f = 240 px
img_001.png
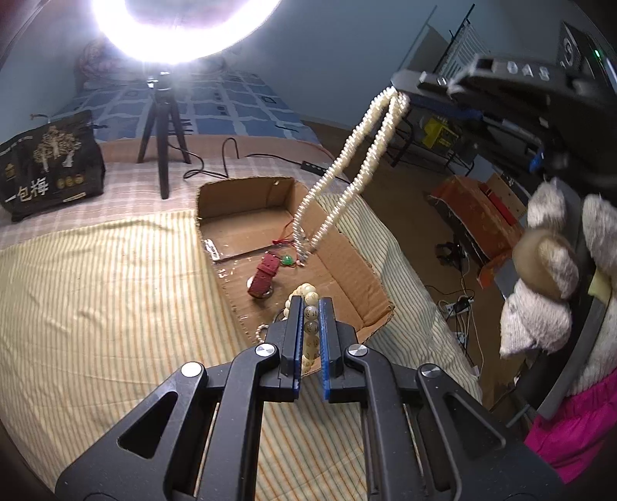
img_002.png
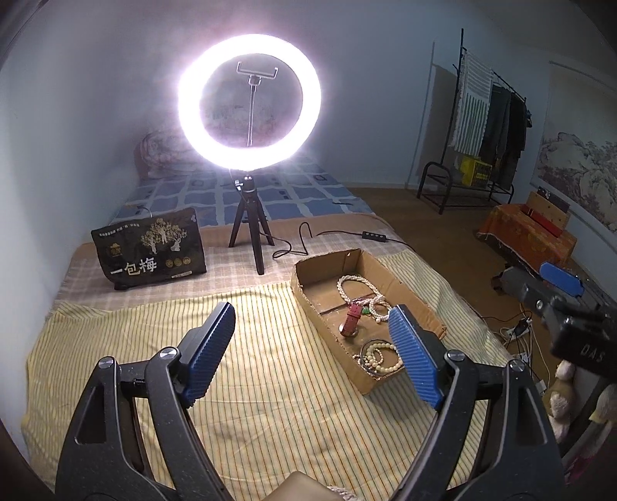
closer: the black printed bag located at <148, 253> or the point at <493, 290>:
the black printed bag located at <148, 253>
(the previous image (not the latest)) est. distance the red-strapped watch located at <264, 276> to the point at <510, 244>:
1.55 metres
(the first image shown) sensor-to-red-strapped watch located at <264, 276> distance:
0.25 metres
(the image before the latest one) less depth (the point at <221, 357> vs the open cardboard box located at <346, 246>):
the point at <221, 357>
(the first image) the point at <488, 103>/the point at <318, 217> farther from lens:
the point at <318, 217>
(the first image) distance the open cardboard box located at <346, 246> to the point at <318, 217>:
0.07 metres
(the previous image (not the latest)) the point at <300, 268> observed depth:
0.34 metres
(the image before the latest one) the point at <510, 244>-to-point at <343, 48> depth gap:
0.21 metres
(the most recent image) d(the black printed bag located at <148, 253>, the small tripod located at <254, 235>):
0.23 metres
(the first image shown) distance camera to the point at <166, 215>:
0.30 metres
